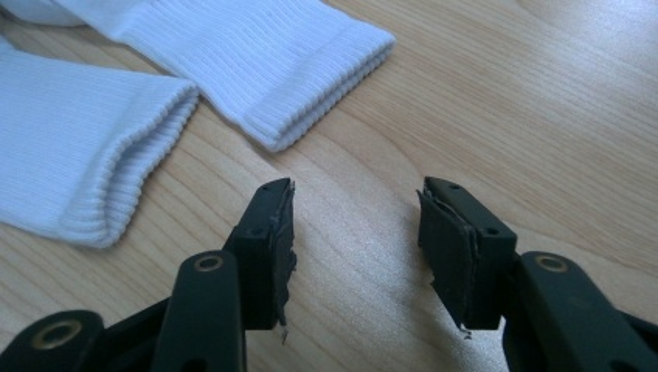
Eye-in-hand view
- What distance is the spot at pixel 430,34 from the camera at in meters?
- I'd estimate 0.149 metres.
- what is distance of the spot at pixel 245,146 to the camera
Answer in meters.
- Its depth is about 0.129 metres.
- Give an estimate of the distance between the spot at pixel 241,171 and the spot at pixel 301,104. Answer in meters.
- 0.033 metres
